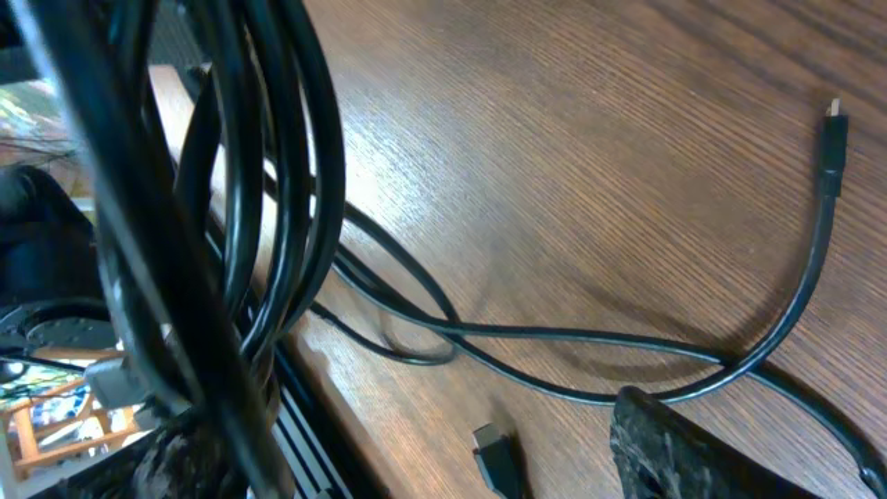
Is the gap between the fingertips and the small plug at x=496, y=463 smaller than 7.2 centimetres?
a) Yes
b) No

b)

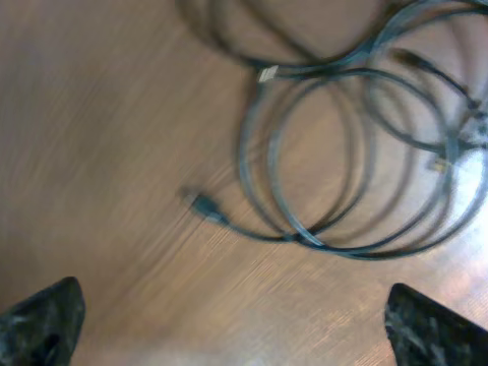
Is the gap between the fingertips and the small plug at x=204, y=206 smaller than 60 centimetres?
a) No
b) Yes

b)

